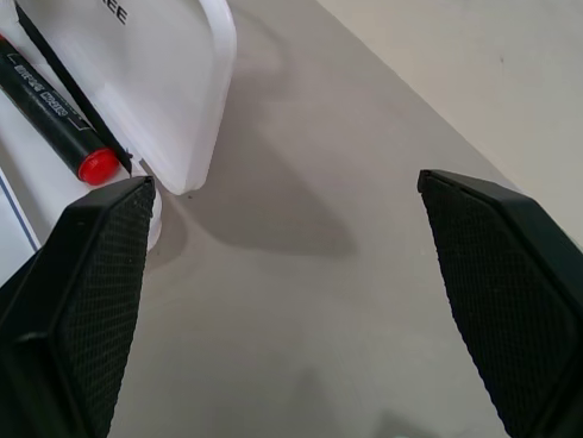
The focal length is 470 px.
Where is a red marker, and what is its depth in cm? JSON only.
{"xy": [44, 106], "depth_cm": 20.5}
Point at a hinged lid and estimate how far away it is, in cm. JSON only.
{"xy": [136, 22], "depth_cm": 17.5}
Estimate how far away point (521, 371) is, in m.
0.066
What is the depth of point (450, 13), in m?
0.365
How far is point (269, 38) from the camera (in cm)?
29.5
